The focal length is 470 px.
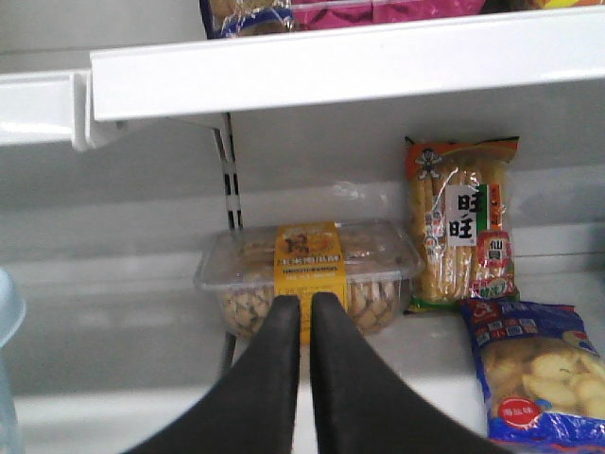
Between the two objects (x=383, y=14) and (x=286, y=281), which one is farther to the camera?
(x=286, y=281)

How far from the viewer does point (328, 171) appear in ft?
1.952

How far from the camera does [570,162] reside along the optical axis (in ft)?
1.935

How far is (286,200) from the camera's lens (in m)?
0.608

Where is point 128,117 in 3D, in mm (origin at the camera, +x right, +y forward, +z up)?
(-79, 212, 43)

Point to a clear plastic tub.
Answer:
(378, 274)

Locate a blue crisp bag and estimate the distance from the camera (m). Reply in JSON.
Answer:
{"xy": [534, 370], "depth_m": 0.394}

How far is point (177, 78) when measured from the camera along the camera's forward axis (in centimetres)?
21.1

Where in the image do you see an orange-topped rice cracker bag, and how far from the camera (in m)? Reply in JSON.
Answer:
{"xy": [463, 222], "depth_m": 0.545}

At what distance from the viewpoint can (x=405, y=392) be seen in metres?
0.075

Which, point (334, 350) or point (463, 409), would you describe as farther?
point (463, 409)

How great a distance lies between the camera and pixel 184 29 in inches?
21.47

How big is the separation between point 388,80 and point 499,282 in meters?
0.404

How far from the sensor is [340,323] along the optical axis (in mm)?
98

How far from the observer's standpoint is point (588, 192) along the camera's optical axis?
603 millimetres

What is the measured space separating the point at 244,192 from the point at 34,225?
28.2 cm

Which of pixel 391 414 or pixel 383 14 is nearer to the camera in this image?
pixel 391 414

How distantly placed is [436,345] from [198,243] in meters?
0.326

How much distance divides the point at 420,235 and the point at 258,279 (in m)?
0.208

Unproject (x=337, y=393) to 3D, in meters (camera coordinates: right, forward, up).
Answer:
(0.005, 0.074, -0.028)
